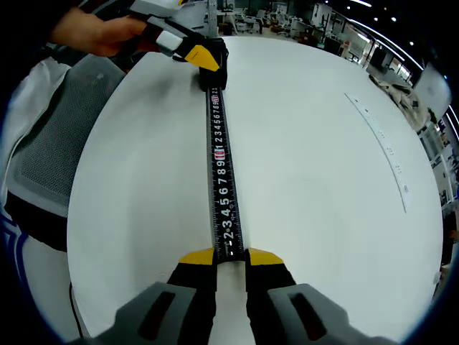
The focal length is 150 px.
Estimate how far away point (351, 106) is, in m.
0.230
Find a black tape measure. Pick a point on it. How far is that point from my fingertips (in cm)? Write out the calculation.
Where the fingertips would meet: pixel (236, 247), depth ≈ 12.5 cm
Black tape measure: pixel (228, 244), depth ≈ 11.3 cm
Forward = object depth - fingertip depth = 11.3 - 12.5 = -1.2 cm
Right of the fingertips ≈ -0.7 cm
Down from the fingertips ≈ -0.8 cm
Straight-line distance = √(forward² + right² + down²) = √((-1.2)² + (-0.7)² + (-0.8)²) = 1.6 cm
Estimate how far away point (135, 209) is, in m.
0.140
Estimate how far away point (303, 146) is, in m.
0.174
